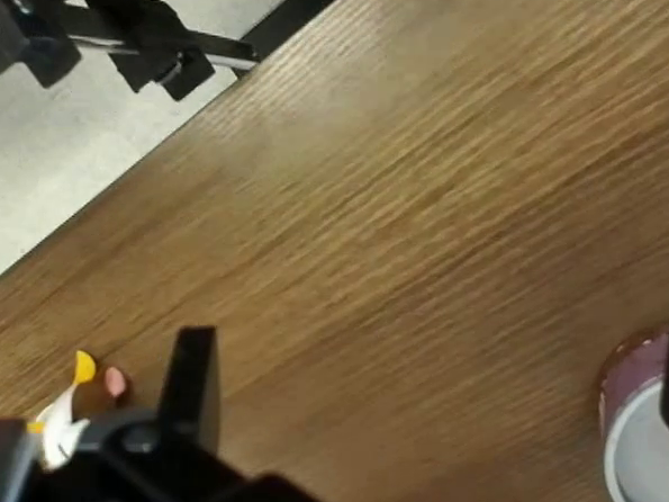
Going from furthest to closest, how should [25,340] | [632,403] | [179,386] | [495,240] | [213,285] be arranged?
1. [25,340]
2. [213,285]
3. [495,240]
4. [632,403]
5. [179,386]

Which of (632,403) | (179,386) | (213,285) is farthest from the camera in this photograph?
(213,285)

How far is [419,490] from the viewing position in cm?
35.7

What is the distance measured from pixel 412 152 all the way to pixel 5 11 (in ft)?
0.521

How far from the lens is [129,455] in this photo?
0.356 ft

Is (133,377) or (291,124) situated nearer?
(291,124)

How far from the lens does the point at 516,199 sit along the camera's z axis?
32.5cm

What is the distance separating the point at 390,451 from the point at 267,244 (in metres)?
0.105

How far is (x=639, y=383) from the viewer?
10.96 inches

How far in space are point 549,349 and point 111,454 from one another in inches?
9.89

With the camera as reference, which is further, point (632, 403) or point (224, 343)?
point (224, 343)

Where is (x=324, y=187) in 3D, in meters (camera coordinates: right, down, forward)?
(-0.004, -0.027, 0.346)

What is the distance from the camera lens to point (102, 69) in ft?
3.724

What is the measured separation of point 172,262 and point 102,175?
84.8 centimetres

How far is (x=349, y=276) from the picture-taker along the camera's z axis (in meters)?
0.349

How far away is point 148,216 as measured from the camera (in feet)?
1.212

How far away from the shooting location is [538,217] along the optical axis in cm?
32.5

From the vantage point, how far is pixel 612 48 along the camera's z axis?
1.005 feet

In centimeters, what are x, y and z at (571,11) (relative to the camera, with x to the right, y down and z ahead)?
(8.7, -8.8, 30.8)

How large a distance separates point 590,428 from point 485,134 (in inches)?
4.91

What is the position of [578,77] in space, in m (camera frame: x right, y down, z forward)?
(0.091, -0.065, 0.311)

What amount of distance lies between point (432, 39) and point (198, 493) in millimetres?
258

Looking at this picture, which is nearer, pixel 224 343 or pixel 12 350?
pixel 224 343
